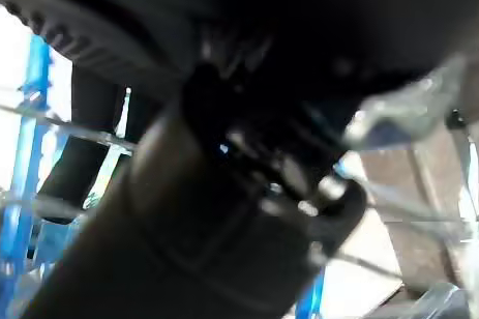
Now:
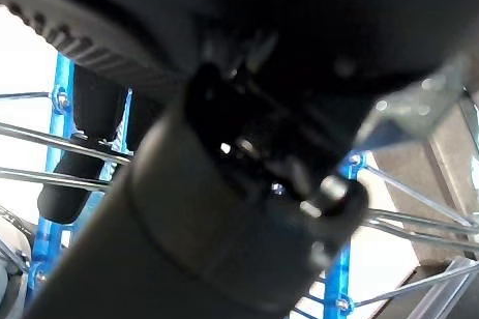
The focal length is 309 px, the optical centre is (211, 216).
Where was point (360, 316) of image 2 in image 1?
out of view
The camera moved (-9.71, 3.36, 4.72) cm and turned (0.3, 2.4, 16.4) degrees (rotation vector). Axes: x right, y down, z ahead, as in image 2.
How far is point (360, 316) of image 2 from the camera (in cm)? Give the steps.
Match in image 1: out of view, so can't triangulate
Depth by eye ≈ 72.2 cm
